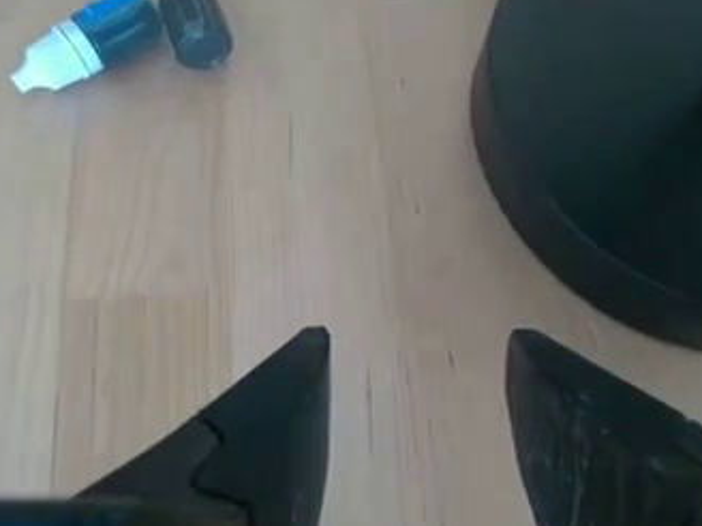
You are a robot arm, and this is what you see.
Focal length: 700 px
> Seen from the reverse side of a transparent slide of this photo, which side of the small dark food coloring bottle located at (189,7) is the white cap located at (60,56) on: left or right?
right
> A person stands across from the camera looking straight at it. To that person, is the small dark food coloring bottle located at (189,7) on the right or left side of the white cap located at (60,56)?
left
